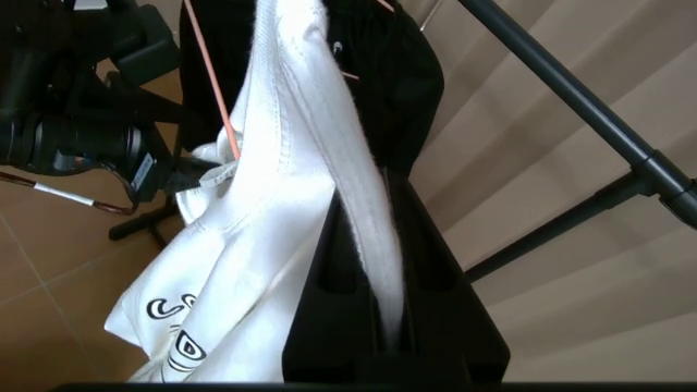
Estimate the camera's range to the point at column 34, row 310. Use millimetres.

Its depth is about 925 millimetres.

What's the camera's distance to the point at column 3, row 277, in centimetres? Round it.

About 93 centimetres from the camera.

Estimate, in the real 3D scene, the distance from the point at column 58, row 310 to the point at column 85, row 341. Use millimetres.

Around 115 millimetres.

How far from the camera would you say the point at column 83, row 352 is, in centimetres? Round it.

It's 93 centimetres away.

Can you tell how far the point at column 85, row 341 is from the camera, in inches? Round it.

Close to 37 inches.

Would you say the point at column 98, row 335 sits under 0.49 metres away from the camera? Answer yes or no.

No.

